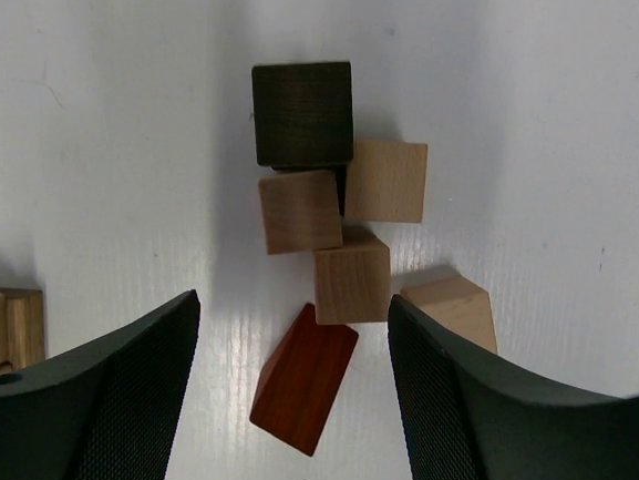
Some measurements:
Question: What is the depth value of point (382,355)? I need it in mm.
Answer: 204

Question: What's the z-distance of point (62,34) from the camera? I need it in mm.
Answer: 180

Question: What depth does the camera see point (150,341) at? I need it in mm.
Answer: 104

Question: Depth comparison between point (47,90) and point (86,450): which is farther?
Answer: point (47,90)

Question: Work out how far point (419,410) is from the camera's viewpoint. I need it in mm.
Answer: 106

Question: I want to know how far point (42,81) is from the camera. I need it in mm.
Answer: 183

